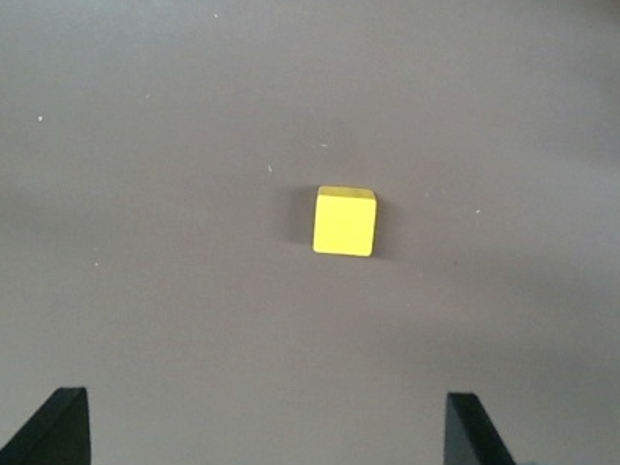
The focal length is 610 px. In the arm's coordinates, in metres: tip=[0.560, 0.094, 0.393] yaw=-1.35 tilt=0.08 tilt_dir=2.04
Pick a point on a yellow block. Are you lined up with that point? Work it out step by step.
Yellow block: at (346, 211)
Where the gripper would land: (330, 200)
Error right in the picture ≈ 0.013 m
Error up in the picture ≈ -0.009 m
Picture right, in the arm's axes = (cos(yaw), sin(yaw)) = (cos(-1.35), sin(-1.35)) = (0.219, -0.976)
Picture up, in the arm's axes = (-sin(yaw), cos(yaw)) = (0.976, 0.219)
Move = error right · picture right + error up · picture up = 0.013 · (0.219, -0.976) + (-0.009) · (0.976, 0.219) = (-0.006, -0.015) m
New position = tip + move = (0.560, 0.094) + (-0.006, -0.015) = (0.554, 0.079) m
Length of the move = √((-0.006)² + (-0.015)²) = 0.016 m
Lined up (within 0.02 m)? 0.016 < 0.02, so yes
